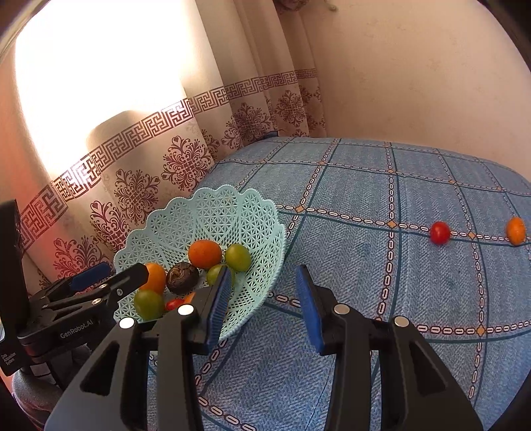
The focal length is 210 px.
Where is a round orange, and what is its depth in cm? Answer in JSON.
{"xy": [205, 253], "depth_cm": 21.4}
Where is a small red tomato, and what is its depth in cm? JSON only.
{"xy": [437, 234], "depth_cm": 17.0}
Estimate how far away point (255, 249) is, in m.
0.229
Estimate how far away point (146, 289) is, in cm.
17.7
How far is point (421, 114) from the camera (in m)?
0.667
